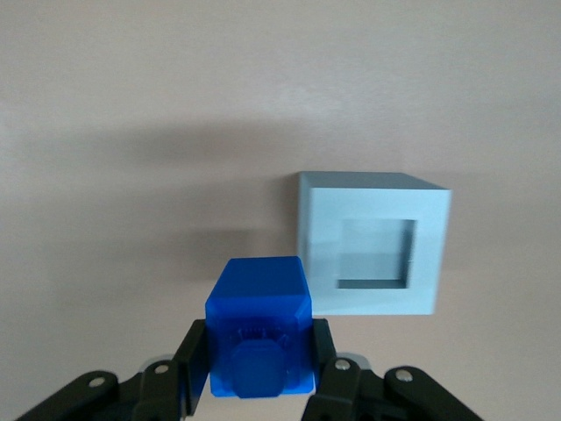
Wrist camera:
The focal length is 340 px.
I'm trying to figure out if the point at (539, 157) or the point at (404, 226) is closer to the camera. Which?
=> the point at (404, 226)
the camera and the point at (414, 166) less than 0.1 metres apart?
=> no
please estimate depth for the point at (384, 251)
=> 0.237 metres
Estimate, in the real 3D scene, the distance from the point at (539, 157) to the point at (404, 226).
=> 0.168 metres
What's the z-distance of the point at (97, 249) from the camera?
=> 0.299 metres
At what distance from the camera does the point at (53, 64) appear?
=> 0.262 metres
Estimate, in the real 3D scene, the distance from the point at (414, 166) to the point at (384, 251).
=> 0.097 metres
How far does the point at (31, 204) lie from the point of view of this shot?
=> 0.287 metres
